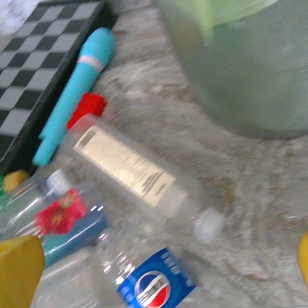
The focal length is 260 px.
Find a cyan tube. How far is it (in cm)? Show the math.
Location: (78, 89)
Edge pixels: (32, 160), (109, 30)
Size in the image = √((109 - 32)² + (160 - 30)²) = 151 px
Physical size ≈ 23.7 cm
Distance from the camera = focal length · physical size / size in the image = 260 · 23.7 / 151 = 40.8 cm
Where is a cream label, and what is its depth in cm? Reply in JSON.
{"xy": [131, 169], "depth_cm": 25.8}
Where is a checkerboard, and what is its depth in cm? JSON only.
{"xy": [15, 103], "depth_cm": 38.7}
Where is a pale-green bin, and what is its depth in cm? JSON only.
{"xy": [274, 76], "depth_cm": 19.4}
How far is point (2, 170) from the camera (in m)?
0.327
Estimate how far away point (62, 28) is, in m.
0.453
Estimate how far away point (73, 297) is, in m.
0.217
